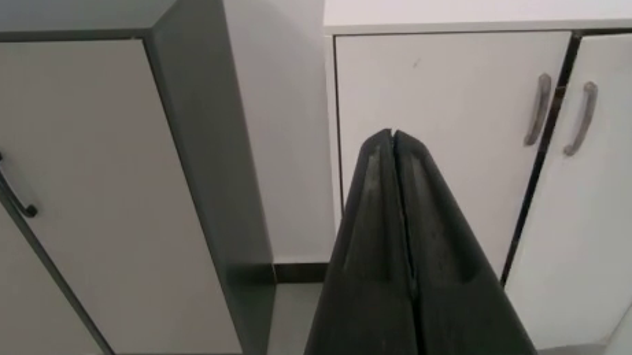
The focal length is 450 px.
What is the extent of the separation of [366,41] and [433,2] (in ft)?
0.380

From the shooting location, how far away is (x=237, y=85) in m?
0.884

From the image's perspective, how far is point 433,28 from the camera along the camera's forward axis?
51.9 cm

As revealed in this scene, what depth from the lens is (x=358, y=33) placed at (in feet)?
1.727

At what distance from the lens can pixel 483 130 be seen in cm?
61.0

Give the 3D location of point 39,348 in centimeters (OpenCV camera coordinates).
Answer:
(-54.7, 34.0, 94.6)

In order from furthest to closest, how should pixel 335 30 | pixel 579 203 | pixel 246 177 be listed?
1. pixel 246 177
2. pixel 579 203
3. pixel 335 30

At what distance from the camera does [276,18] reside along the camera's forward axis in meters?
0.809

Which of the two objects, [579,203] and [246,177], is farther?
[246,177]

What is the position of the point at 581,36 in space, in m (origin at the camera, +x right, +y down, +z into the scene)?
(0.330, -0.175, 0.521)

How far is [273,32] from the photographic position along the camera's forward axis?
2.705ft

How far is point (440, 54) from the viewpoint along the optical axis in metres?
0.539

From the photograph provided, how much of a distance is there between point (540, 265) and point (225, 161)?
1.989 ft

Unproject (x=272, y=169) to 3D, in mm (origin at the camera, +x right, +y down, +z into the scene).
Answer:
(-98, -19, 1043)

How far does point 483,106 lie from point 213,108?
1.374 ft

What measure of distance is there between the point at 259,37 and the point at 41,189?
1.406 ft

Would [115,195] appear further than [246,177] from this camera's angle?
No

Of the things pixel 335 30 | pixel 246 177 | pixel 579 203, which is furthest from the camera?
pixel 246 177

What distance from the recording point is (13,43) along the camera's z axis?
529mm

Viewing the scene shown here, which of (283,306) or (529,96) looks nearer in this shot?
(529,96)

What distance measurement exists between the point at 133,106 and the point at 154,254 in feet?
0.934

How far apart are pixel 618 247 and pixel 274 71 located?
716 mm

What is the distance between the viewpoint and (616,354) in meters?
1.072
